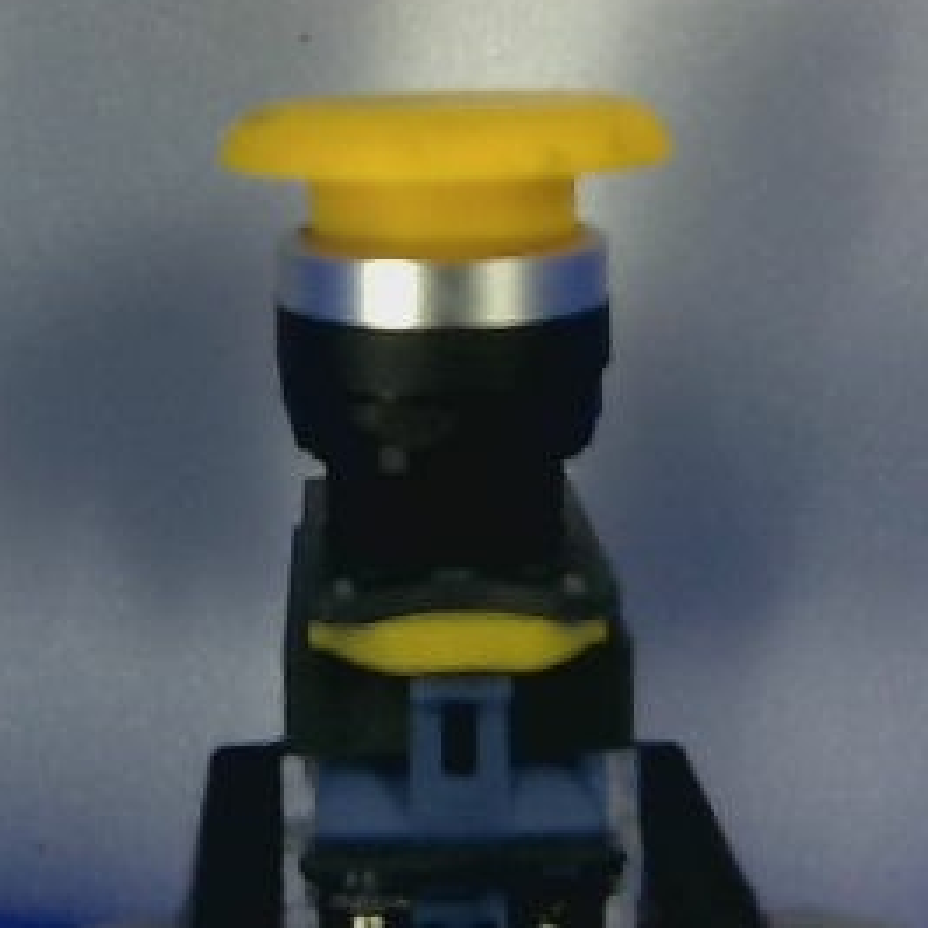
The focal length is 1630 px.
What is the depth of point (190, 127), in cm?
18.0
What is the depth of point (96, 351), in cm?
18.5
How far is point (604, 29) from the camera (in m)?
0.180
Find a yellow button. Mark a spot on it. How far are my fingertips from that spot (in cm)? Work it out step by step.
Where the fingertips would meet: pixel (445, 842), depth ≈ 16.0 cm
Yellow button: pixel (446, 176), depth ≈ 12.7 cm
Ahead = object depth − fingertip depth = 12.7 − 16.0 = -3.3 cm
Right of the fingertips ≈ -0.2 cm
Down from the fingertips ≈ -6.4 cm
Total distance = √(ahead² + right² + down²) = √((-3.3)² + (-0.2)² + (-6.4)²) = 7.2 cm
